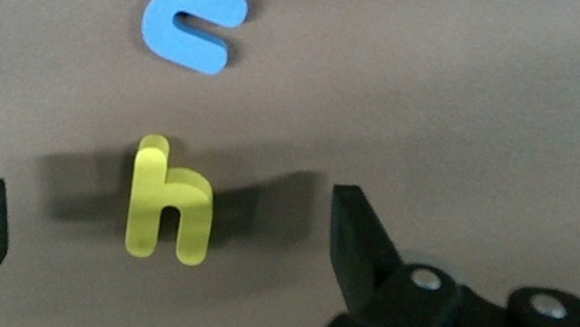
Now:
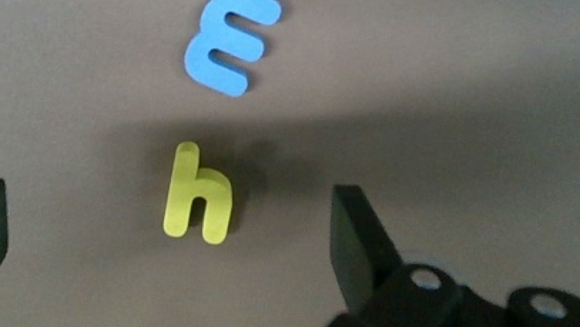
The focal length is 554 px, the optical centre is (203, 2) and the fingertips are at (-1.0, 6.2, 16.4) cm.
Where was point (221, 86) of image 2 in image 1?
[192, 61]
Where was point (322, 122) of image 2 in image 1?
[325, 105]
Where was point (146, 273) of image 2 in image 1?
[109, 305]
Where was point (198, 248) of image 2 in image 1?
[172, 271]
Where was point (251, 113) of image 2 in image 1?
[232, 96]
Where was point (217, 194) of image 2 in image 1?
[192, 202]
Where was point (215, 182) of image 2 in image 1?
[190, 186]
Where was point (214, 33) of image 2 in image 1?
out of view
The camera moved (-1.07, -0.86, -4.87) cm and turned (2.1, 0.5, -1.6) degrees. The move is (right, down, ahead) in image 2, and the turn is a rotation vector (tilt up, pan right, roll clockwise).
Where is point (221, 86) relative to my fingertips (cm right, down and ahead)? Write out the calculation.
Match in image 1: (192, 61)
Lens distortion: small
Corrected for the turn = (192, 61) rotated by (-2.1, -0.5, 1.6) degrees = (185, 81)
Disparity in x = 185 − 221 = -36 px
Pixels from centre = 185 − 203 = -18 px
Depth = (focal length × move right − pixels from centre × move ahead) / disparity = (554 × (-1.07) − (-18) × (-4.87)) / (-36) = (-592.78 − 87.66) / (-36) = -680.44 / (-36) = 18.9 cm
Right of the camera = (x − centre x) × depth / focal length = (221 − 203) × 18.9 / 554 = 0.6 cm
Down from the camera = (y − centre y) × depth / focal length = (86 − 2) × 18.9 / 554 = 2.9 cm
Offset = (right, down, depth) − fingertips = (0.6, 2.9, 18.9) − (-1.0, 6.2, 16.4) = (1.6, -3.3, 2.5) cm
Between the fingers? no
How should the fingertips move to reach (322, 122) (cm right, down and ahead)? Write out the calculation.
Match in image 1: (325, 105)
Lens distortion: small
Corrected for the turn = (325, 105) rotated by (-2.1, -0.5, 1.6) degrees = (318, 129)
Disparity in y = 129 − 122 = 7 px, too small to triangulate
Depth by eye ≈ 19.7 cm
Right of the camera = (x − centre x) × depth / focal length = (322 − 203) × 19.7 / 554 = 4.2 cm
Down from the camera = (y − centre y) × depth / focal length = (122 − 2) × 19.7 / 554 = 4.3 cm
Offset = (right, down, depth) − fingertips = (4.2, 4.3, 19.7) − (-1.0, 6.2, 16.4) = (5.2, -1.9, 3.3) cm
Between the fingers? no
